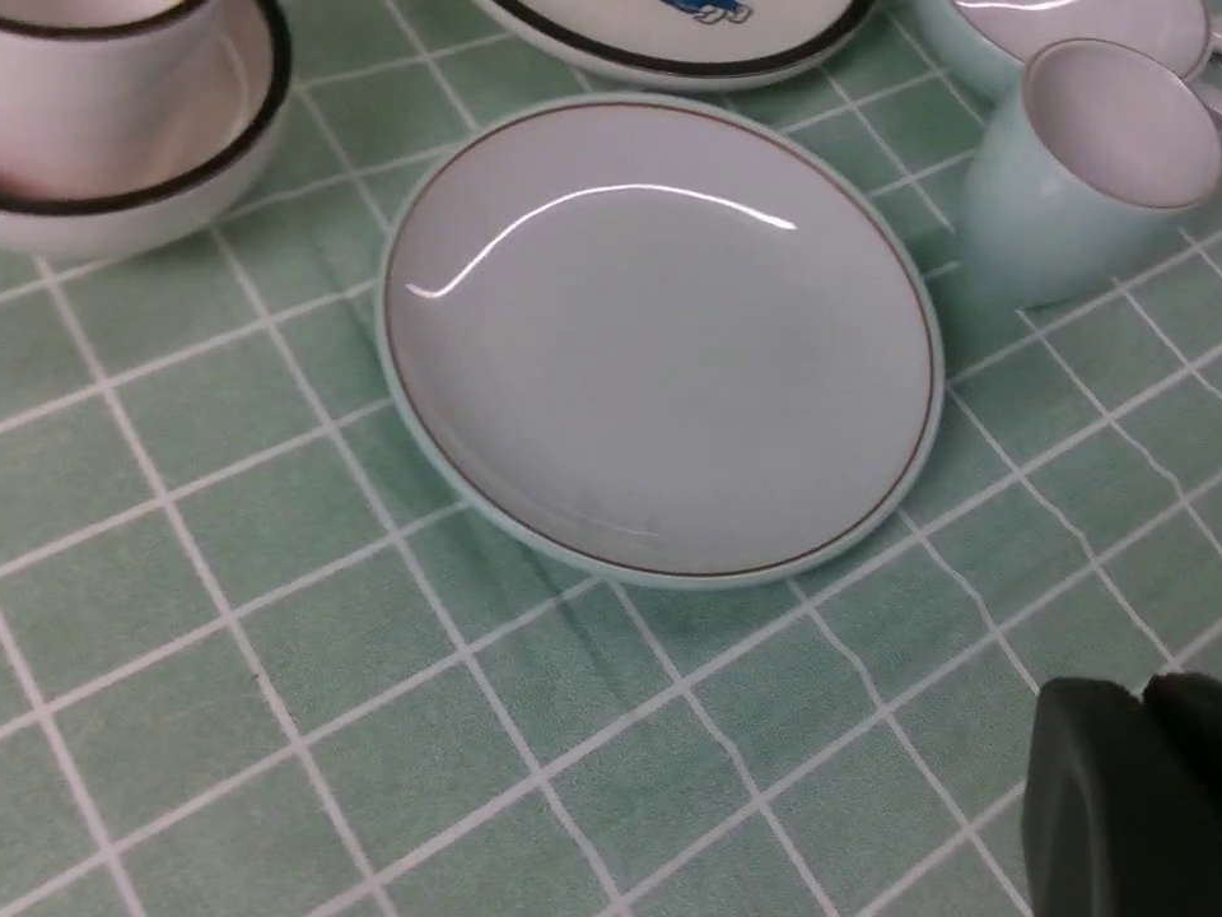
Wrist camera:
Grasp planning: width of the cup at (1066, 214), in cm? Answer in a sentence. Side to side, the width of the cup at (1066, 214) is about 6.4 cm.
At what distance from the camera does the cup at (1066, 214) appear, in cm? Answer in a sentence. The cup at (1066, 214) sits 36.0 cm from the camera.
